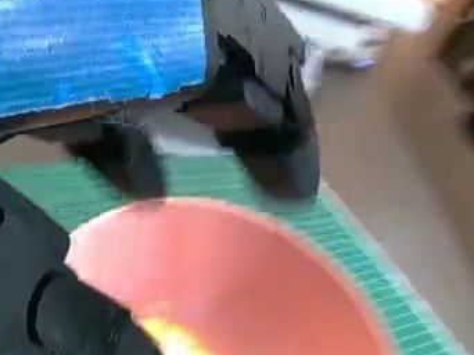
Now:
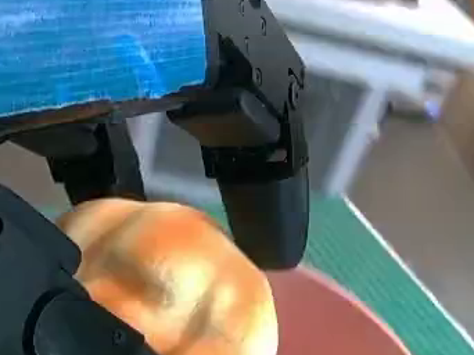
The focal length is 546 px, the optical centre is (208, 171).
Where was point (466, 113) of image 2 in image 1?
[395, 67]
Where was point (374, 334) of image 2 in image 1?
[335, 284]
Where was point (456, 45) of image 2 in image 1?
[394, 8]
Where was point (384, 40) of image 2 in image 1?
[328, 1]
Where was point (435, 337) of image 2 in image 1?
[375, 283]
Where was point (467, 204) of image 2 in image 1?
[393, 155]
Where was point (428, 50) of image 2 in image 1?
[369, 12]
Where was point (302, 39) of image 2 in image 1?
out of view
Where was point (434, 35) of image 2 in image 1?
out of view
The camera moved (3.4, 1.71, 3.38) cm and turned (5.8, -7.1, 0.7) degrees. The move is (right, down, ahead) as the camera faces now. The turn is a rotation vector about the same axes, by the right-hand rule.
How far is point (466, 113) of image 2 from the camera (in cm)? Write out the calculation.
Match in image 1: (395, 67)
Lens distortion: small
With the camera's turn undone = (395, 67) rotated by (-5.8, 7.1, -0.7) degrees = (470, 117)
Parallax in x = 470 − 466 = 4 px, too small to triangulate
Depth by eye ≈ 296.0 cm
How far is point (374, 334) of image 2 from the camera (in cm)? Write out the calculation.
Match in image 1: (335, 284)
Lens distortion: small
With the camera's turn undone = (335, 284) rotated by (-5.8, 7.1, -0.7) degrees = (415, 347)
Parallax in x = 415 − 374 = 41 px
Pixels from centre = 415 − 208 = 207 px
Depth = (focal length × move right − pixels from centre × move ahead) / parallax = (546 × 3.4 − 207 × 3.38) / 41 = (1856.4 − 699.66) / 41 = 1156.74 / 41 = 28.2 cm
